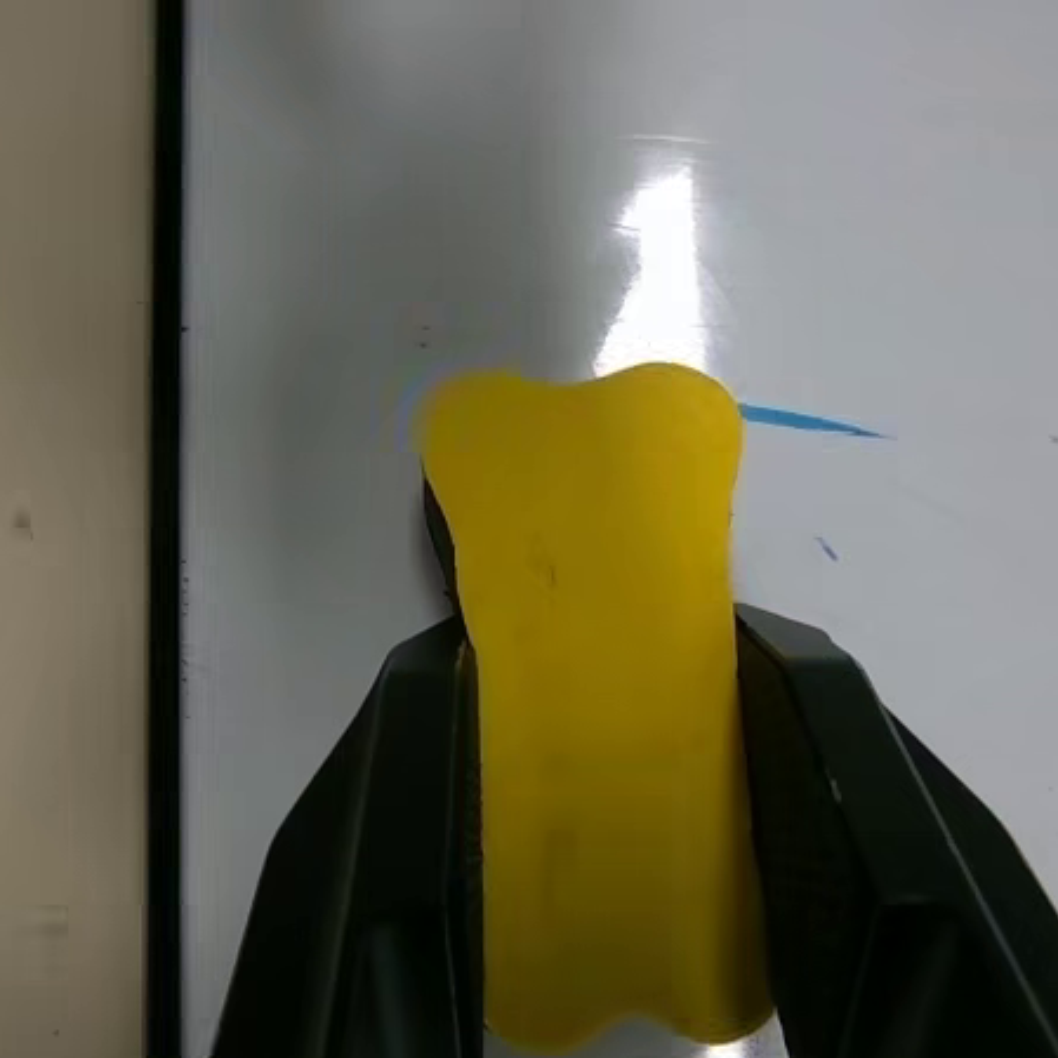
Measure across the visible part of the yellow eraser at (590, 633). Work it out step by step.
Real size ≈ 5.9 cm
Edge pixels: (577, 384), (612, 1026)
Apparent size = √((612 − 577)² + (1026 − 384)²) = 643 px
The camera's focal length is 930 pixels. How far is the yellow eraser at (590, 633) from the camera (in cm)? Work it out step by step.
Depth = focal length × real size ÷ apparent size = 930 × 5.9 ÷ 643 = 8.5 cm
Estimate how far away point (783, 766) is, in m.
0.08
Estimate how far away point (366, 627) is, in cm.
11.6
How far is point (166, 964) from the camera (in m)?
0.11
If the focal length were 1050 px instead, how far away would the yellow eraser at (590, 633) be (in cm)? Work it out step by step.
Depth = focal length × real size ÷ apparent size = 1050 × 5.9 ÷ 643 = 9.6 cm
